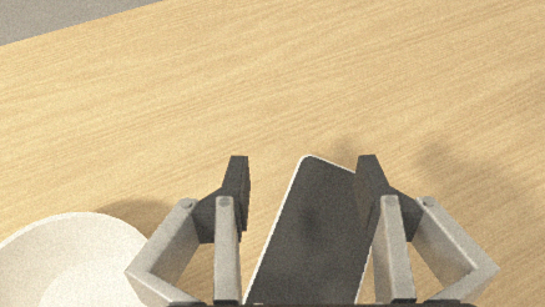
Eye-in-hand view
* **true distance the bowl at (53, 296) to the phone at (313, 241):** 16.6 cm
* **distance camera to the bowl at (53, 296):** 21.5 cm
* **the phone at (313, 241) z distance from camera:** 22.9 cm
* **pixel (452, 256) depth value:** 12.2 cm
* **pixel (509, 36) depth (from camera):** 30.3 cm
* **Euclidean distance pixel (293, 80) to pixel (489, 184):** 17.4 cm
